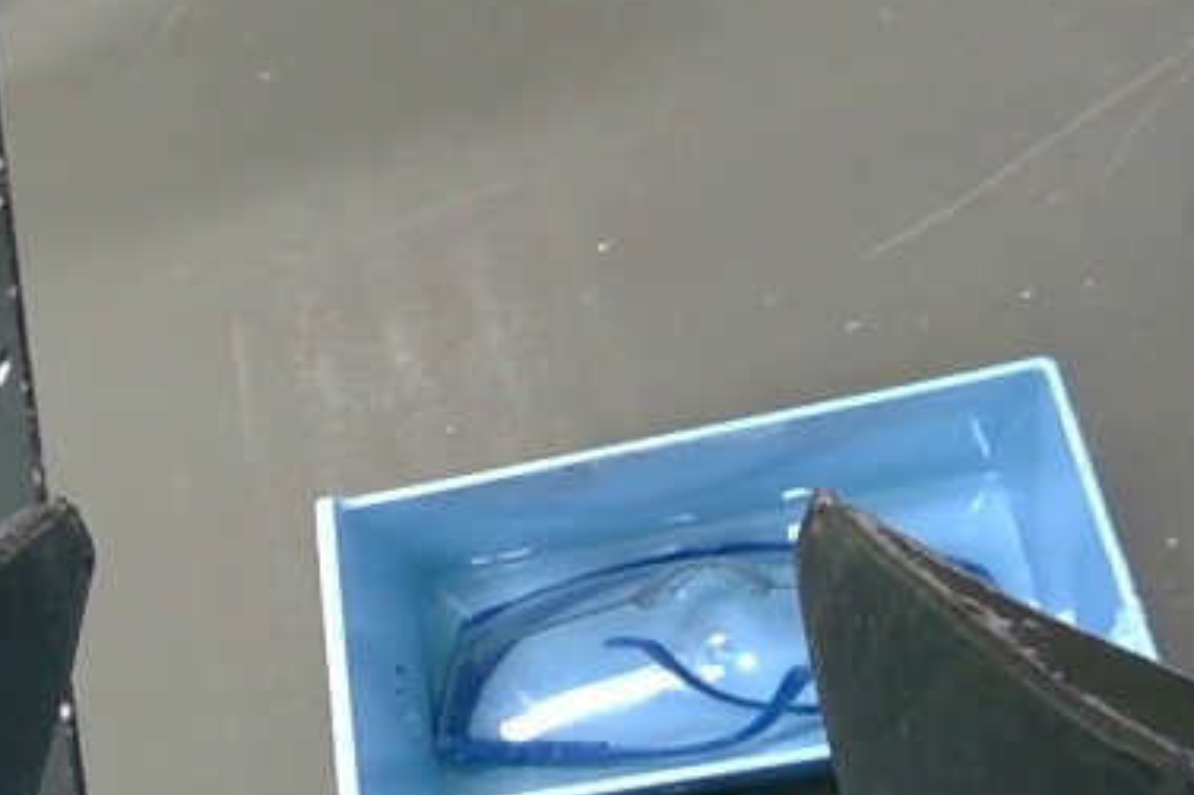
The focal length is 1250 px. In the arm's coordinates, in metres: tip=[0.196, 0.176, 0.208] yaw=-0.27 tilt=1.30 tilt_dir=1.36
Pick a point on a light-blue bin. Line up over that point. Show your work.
Light-blue bin: at (973, 457)
Where the gripper would land: (597, 747)
Offset right in the image ≈ 0.099 m
Offset up in the image ≈ 0.065 m
Image right, in the arm's axes = (cos(yaw), sin(yaw)) = (cos(-0.27), sin(-0.27)) = (0.964, -0.267)
Image up, in the arm's axes = (-sin(yaw), cos(yaw)) = (0.267, 0.964)
Move = offset right × image right + offset up × image up = 0.099 × (0.964, -0.267) + 0.065 × (0.267, 0.964) = (0.113, 0.036) m
Goal = tip + move = (0.196, 0.176) + (0.113, 0.036) = (0.309, 0.212) m
Length of the move = √(0.113² + 0.036²) = 0.119 m
Lined up already (within 0.02 m)? 0.119 ≥ 0.02, so no
